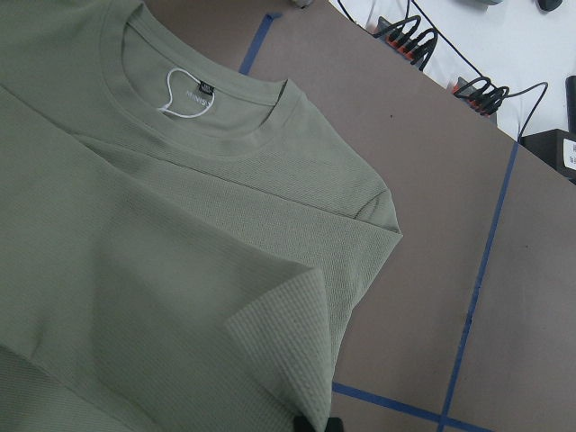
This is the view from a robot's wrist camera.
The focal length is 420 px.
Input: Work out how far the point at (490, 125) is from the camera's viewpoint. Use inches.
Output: roughly 23.2 in
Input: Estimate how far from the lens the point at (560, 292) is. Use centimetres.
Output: roughly 63.9 cm
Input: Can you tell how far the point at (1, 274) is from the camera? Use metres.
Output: roughly 0.285 m
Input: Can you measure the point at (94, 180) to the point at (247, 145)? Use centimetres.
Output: roughly 15.8 cm
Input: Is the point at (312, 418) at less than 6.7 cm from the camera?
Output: no
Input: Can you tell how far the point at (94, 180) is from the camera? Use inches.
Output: roughly 12.9 in
